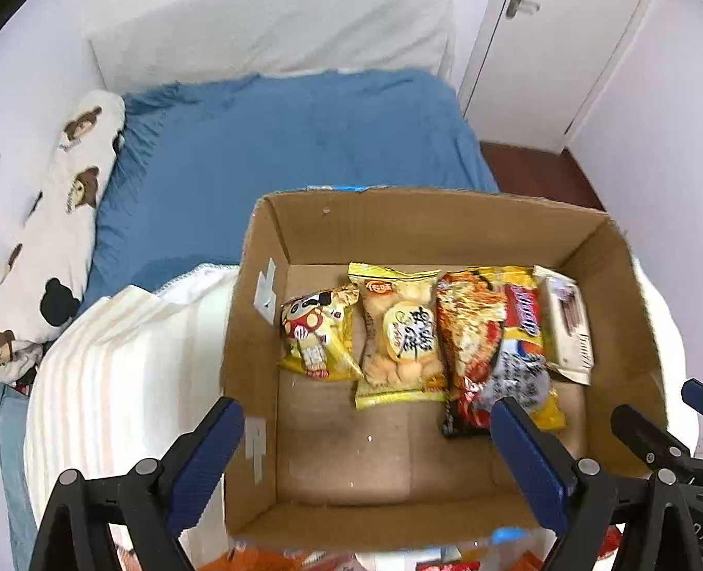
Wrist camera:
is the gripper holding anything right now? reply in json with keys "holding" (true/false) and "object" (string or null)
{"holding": false, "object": null}

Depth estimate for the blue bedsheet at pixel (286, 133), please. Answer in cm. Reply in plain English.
About 88.3 centimeters.

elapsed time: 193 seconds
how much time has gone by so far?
193 seconds have gone by so far.

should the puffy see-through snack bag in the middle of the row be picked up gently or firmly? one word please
gently

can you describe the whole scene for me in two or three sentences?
an open cardboard box with a row of packaged snacks inside sits in front of a bed, with more colorful packages peeking out below it. the bed has blue and pale striped bedding plus a white cushion or pillow with bear faces on the left. a white door and a bit of dark reddish floor show at the top right.

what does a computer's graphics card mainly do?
it mainly handles rendering images and video so they can be shown on a screen.

